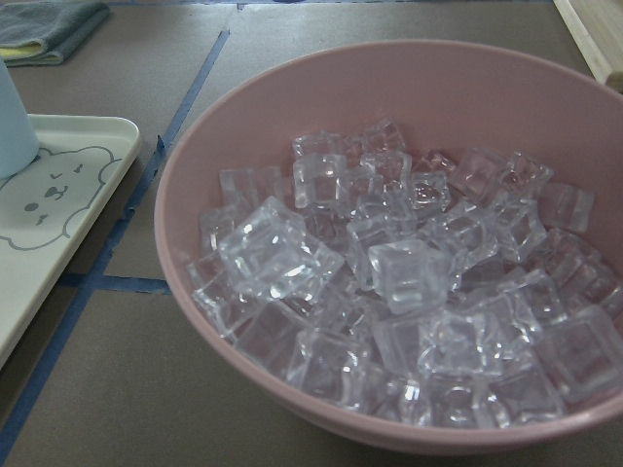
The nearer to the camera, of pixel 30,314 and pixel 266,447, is pixel 266,447.
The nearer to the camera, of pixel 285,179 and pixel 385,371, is pixel 385,371.
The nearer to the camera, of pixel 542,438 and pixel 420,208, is pixel 542,438.
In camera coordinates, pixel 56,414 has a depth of 8.5 in.
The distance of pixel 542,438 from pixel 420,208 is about 5.3 in.
